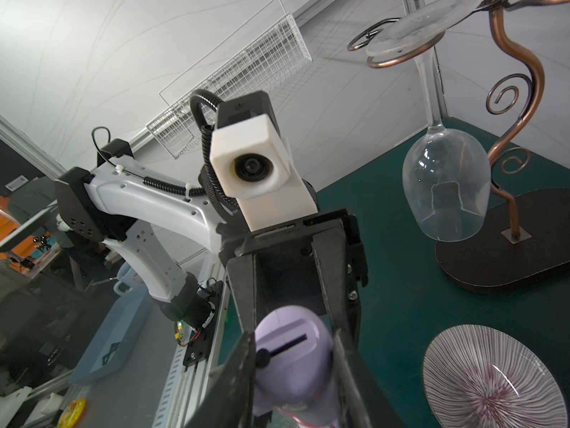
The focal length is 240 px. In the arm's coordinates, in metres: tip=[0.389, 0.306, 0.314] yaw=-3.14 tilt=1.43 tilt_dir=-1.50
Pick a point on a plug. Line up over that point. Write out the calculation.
Plug: pixel (290, 327)
Going straight down, the gripper lands at: (292, 346)
Gap right in the picture ~ 0.001 m
Gap up in the picture ~ 0.006 m
Picture right, in the arm's axes = (cos(yaw), sin(yaw)) = (cos(-3.14), sin(-3.14)) = (-1.000, -0.002)
Picture up, in the arm's axes = (-sin(yaw), cos(yaw)) = (0.002, -1.000)
Move = gap right * picture right + gap up * picture up = 0.001 * (-1.000, -0.002) + 0.006 * (0.002, -1.000) = (-0.001, -0.006) m
New position = tip + move = (0.389, 0.306) + (-0.001, -0.006) = (0.388, 0.300) m
Distance to move = sqrt((-0.001)**2 + (-0.006)**2) = 0.006 m
Lined up before moving (within 0.02 m)? 0.006 < 0.02, so yes
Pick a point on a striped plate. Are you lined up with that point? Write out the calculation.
Striped plate: pixel (489, 381)
Going straight down, the gripper lands at: (292, 346)
Gap right in the picture ~ 0.102 m
Gap up in the picture ~ 0.067 m (measured parallel to the ground, though from here the point appears below the landing spot)
Picture right, in the arm's axes = (cos(yaw), sin(yaw)) = (cos(-3.14), sin(-3.14)) = (-1.000, -0.002)
Picture up, in the arm's axes = (-sin(yaw), cos(yaw)) = (0.002, -1.000)
Move = gap right * picture right + gap up * picture up = 0.102 * (-1.000, -0.002) + 0.067 * (0.002, -1.000) = (-0.102, -0.067) m
New position = tip + move = (0.389, 0.306) + (-0.102, -0.067) = (0.287, 0.239) m
Distance to move = sqrt((-0.102)**2 + (-0.067)**2) = 0.122 m
Lined up (within 0.02 m)? 0.122 >= 0.02, so no
